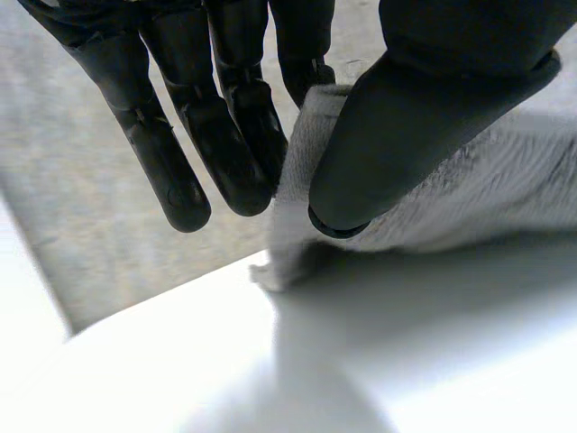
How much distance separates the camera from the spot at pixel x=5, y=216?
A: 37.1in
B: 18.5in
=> B
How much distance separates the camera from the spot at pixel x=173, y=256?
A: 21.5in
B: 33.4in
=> A
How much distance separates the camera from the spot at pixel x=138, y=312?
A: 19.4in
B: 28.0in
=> A
